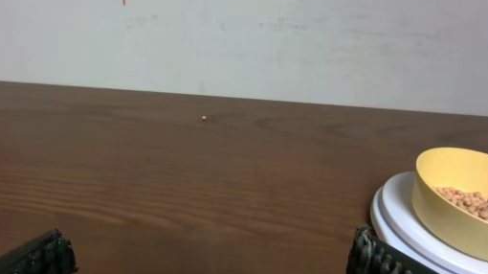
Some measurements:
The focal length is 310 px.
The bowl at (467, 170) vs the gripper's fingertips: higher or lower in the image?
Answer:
higher
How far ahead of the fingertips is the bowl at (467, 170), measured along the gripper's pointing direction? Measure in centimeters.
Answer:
19.8
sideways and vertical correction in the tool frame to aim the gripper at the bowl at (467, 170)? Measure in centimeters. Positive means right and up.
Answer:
[25.8, -9.0]
